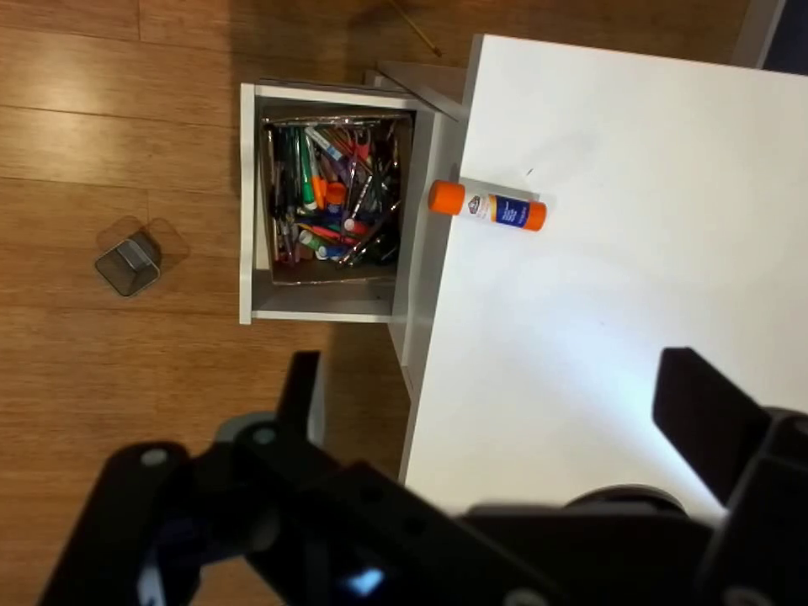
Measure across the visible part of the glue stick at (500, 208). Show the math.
Real span: about 10.6 cm
Opposite edges: (429, 193), (545, 218)
Span in pixels = sqrt((545 - 429)^2 + (218 - 193)^2) = 119 px
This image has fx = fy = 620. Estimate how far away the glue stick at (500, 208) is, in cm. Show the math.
Depth = focal length * real span / span in pixels = 620 * 10.6 / 119 = 55.2 cm
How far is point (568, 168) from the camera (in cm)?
55.9
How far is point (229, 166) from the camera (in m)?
1.253
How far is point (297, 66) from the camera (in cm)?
118.7
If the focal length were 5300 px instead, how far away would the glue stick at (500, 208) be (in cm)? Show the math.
Depth = focal length * real span / span in pixels = 5300 * 10.6 / 119 = 472.1 cm
